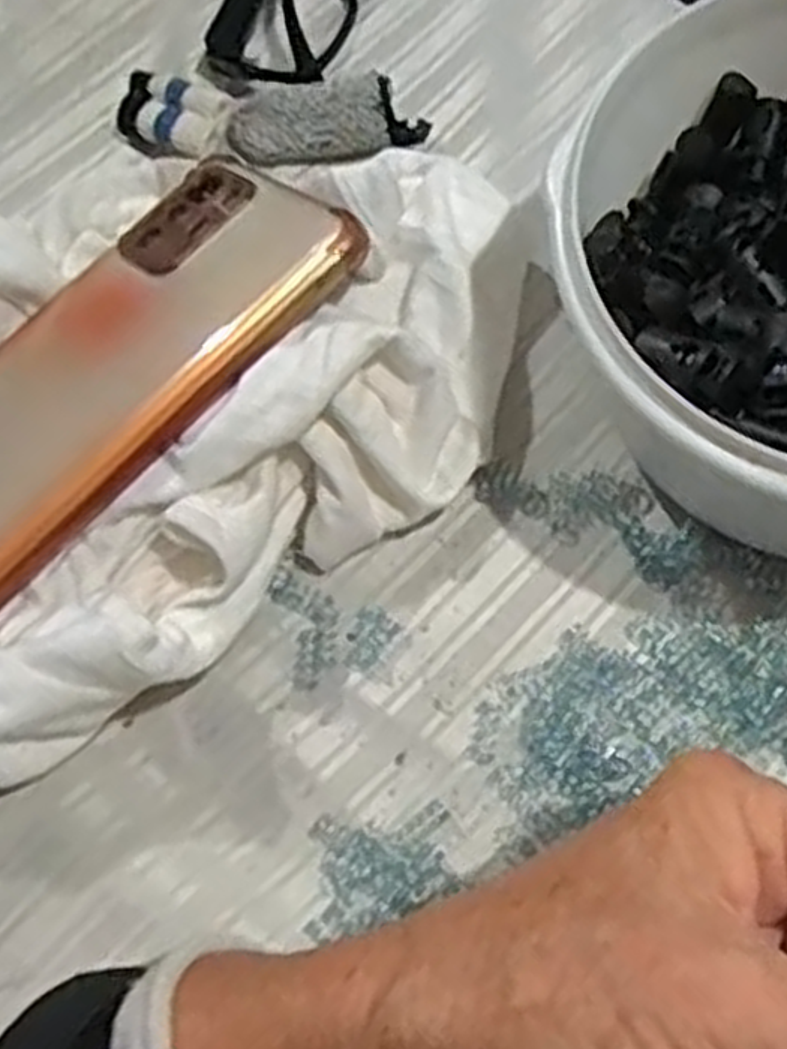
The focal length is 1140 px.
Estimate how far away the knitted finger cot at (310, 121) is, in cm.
38.2
